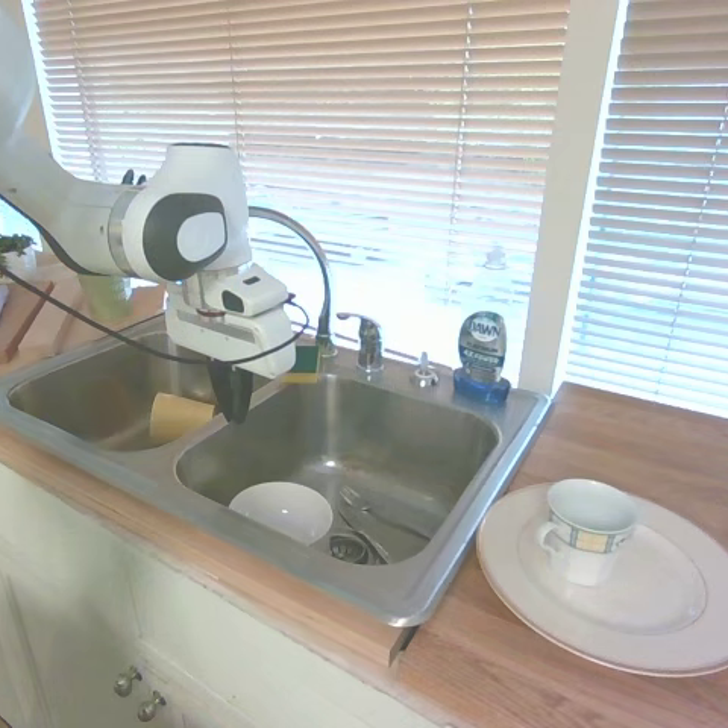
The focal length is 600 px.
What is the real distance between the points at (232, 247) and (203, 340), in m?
0.14
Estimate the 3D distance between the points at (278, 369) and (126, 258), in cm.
20.6
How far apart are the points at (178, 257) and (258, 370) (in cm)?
17.7
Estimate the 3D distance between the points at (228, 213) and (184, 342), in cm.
20.6
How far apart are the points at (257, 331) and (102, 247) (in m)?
0.18
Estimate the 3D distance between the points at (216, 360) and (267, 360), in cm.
11.2
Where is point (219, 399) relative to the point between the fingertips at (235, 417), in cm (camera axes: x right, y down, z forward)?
-2.1, -2.5, -0.9
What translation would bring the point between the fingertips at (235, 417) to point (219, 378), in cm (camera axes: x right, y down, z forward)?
-1.8, -5.3, -2.8
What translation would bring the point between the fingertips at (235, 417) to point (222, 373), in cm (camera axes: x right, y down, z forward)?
-1.4, -5.9, -2.7
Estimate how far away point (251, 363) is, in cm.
69.9
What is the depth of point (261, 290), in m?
0.67
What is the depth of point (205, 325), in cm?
73.8
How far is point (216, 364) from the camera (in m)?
0.76
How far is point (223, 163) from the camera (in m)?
0.62
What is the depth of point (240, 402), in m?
0.76
